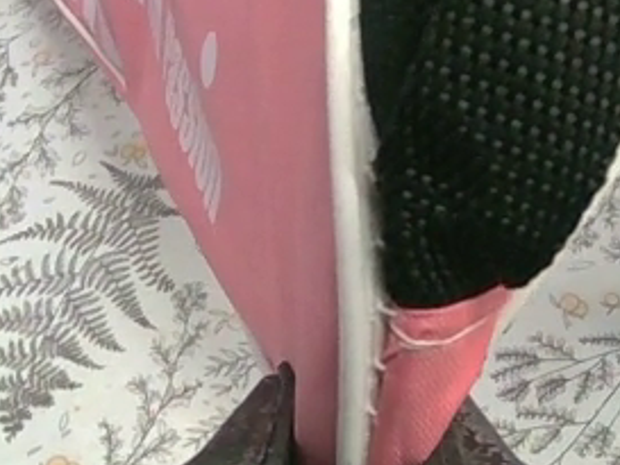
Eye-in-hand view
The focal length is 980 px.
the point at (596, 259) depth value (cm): 46.8
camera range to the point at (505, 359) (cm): 44.4
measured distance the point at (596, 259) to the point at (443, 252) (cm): 39.1
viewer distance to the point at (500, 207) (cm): 9.5
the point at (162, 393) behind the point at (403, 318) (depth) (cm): 35.1
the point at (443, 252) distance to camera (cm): 9.8
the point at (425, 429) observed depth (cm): 11.4
